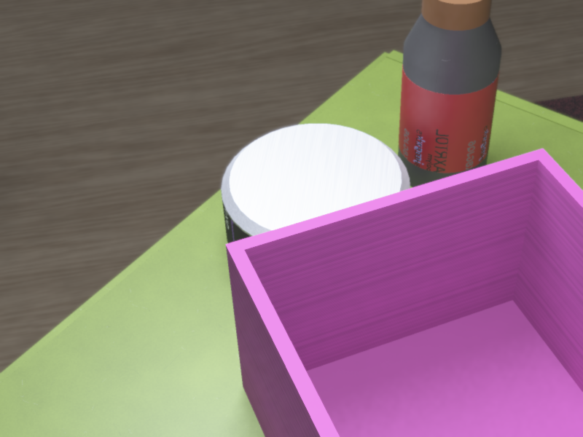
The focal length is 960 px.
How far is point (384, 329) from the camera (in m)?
0.393
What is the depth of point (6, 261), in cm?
200.3
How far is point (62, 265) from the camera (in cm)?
198.9
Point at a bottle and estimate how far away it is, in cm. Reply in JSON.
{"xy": [448, 89], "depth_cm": 42.5}
